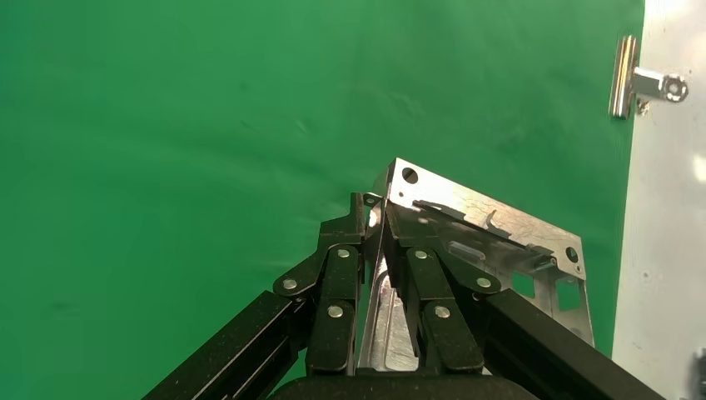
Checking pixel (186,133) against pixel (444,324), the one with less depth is pixel (444,324).
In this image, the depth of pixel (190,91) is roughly 0.248 m.
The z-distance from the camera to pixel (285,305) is 0.093 m.
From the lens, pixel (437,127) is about 0.288 m away.
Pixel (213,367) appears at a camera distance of 0.075 m.
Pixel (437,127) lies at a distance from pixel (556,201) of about 0.129 m.
